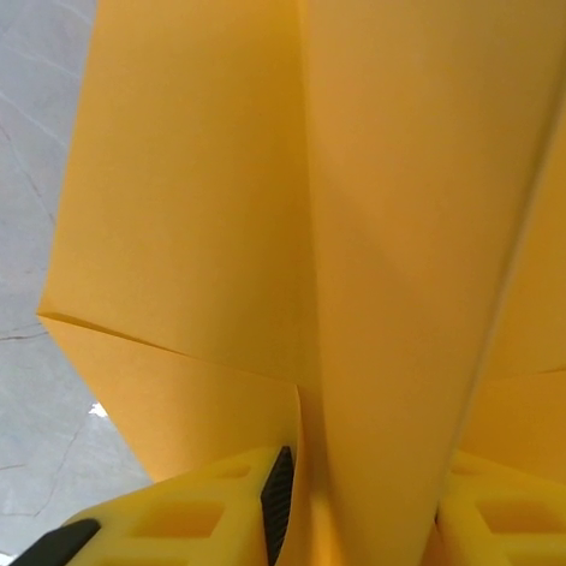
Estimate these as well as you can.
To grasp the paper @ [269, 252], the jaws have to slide left.
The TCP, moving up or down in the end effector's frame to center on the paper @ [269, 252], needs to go 1.6 inches up.
